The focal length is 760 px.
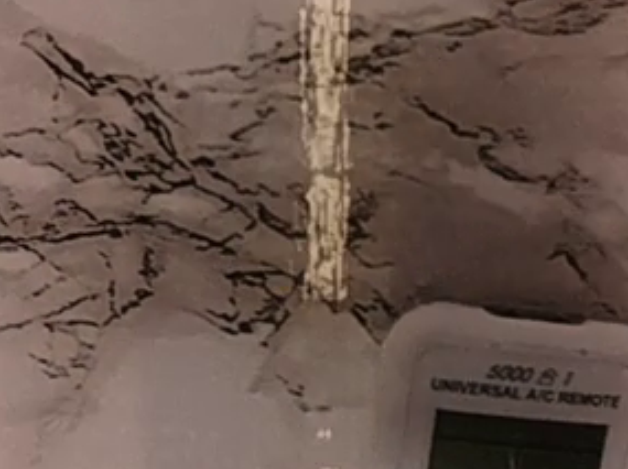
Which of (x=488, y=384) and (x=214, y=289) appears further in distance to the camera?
(x=214, y=289)

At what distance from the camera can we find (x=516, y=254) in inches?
5.40

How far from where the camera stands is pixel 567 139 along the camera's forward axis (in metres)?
0.134

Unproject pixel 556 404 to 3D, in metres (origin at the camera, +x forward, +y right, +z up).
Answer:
(0.117, 0.039, -0.028)

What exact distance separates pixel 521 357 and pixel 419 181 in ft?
0.126

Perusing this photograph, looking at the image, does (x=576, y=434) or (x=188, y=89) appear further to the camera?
(x=188, y=89)

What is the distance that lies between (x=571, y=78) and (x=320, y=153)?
1.91 inches

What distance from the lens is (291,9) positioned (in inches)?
5.42

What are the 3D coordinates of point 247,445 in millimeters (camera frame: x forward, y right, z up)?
(148, -14, -42)

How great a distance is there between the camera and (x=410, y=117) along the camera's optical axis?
0.137m

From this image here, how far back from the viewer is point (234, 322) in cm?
14.5

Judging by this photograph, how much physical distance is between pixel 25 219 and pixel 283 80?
6.0 cm

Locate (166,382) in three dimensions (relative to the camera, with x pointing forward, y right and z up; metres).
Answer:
(0.149, -0.030, -0.029)

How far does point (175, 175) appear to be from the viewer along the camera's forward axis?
0.144 meters

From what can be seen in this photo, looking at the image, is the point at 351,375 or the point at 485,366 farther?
the point at 351,375

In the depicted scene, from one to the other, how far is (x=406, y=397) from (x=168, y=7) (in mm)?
85

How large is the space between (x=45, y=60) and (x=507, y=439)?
0.113 meters

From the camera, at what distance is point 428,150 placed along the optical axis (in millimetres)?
137

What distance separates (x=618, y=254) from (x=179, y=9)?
96 mm

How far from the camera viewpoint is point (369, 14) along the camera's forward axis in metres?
0.136

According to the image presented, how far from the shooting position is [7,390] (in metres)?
0.154
